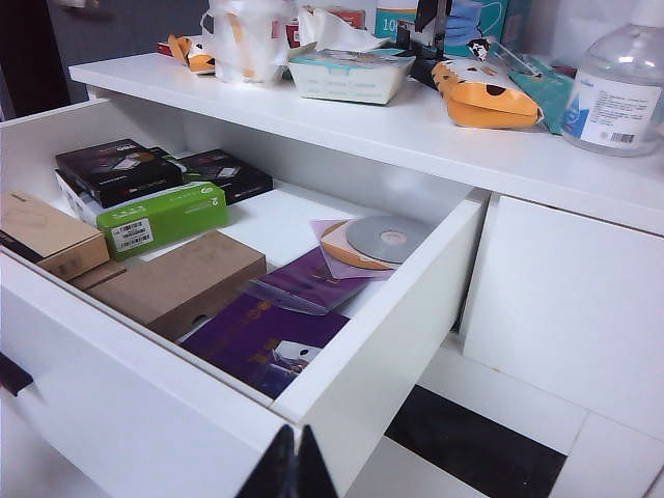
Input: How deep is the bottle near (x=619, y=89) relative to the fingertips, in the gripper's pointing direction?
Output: 0.353 m
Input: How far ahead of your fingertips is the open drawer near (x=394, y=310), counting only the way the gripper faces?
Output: 0.180 m
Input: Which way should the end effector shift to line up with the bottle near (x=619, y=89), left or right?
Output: right
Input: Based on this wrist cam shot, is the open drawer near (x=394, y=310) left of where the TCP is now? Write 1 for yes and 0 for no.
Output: 0
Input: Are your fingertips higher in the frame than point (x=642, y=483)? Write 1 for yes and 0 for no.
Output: 1
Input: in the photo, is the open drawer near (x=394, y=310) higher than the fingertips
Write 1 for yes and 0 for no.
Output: 1
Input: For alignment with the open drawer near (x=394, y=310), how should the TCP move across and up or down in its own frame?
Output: right 0.042 m, then down 0.114 m
